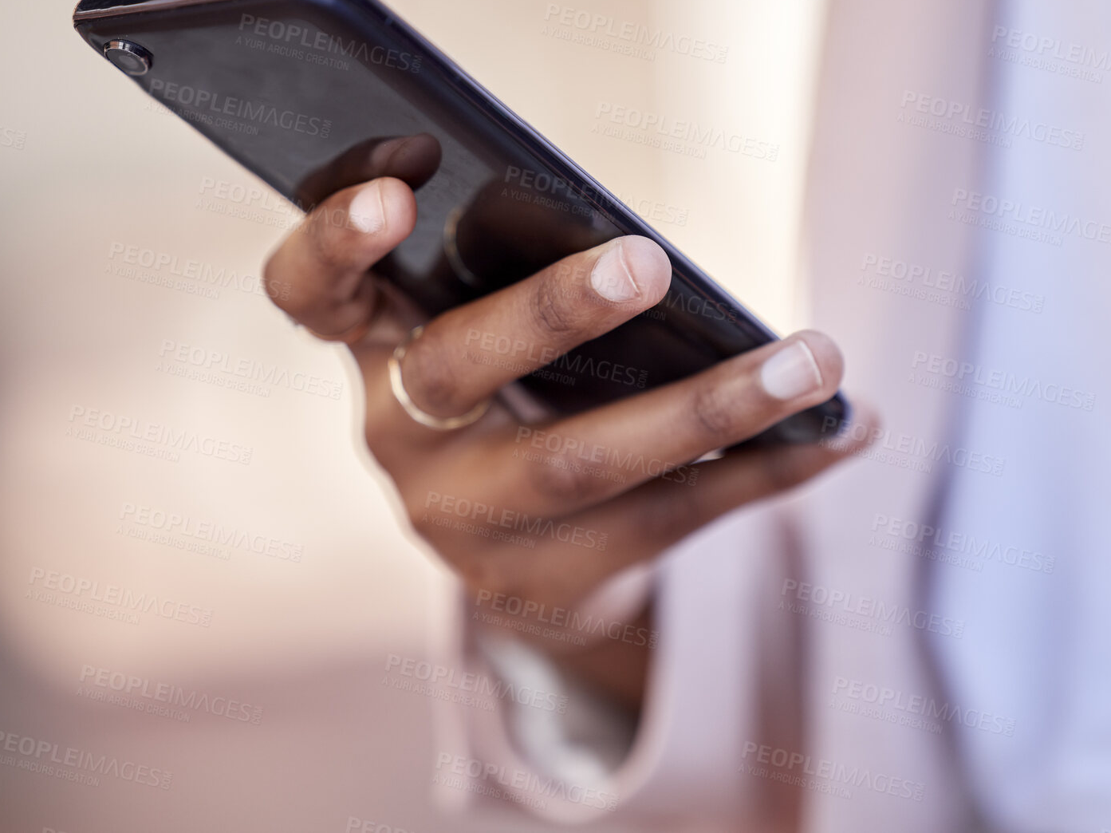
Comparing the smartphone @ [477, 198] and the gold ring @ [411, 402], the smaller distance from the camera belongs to the smartphone.
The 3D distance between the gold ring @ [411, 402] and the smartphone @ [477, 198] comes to 52 mm.
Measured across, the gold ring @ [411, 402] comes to 20 mm.
